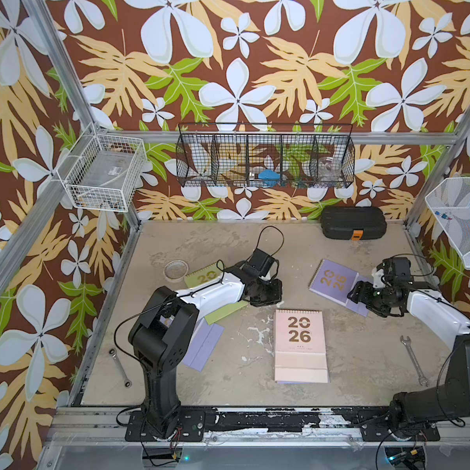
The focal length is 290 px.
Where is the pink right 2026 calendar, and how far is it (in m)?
(299, 347), 0.858 m
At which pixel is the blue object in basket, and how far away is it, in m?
(269, 177), 0.962 m
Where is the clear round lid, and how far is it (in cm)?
(175, 270), 108.4 cm
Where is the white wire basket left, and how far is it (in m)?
(105, 172), 0.871 m
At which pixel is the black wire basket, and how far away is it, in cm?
(224, 155), 99.8 cm
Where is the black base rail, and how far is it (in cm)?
(254, 423), 76.6 cm
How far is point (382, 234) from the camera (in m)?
1.163
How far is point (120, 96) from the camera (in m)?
0.868
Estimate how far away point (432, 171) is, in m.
1.071
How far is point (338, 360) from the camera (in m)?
0.871
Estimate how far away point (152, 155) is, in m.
1.029
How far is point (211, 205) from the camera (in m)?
1.217
